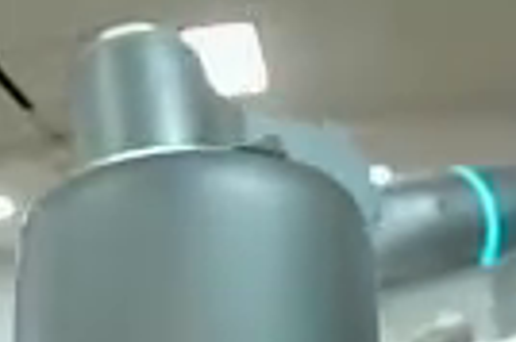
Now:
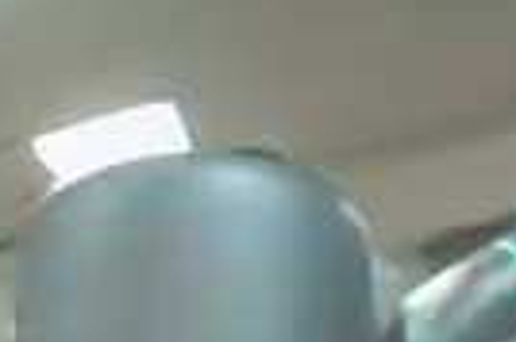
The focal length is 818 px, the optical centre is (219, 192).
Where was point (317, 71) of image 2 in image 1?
[400, 19]
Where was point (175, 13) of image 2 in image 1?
out of view
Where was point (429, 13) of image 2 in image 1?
out of view
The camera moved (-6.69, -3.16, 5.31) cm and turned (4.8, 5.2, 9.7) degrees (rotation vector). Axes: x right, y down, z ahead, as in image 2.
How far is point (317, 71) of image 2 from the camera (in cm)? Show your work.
Match in image 1: (400, 19)
Lens distortion: too large to triangulate
Depth by eye ≈ 341.1 cm
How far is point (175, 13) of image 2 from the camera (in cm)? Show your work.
Match in image 1: out of view, so can't triangulate
Depth by eye ≈ 280.4 cm
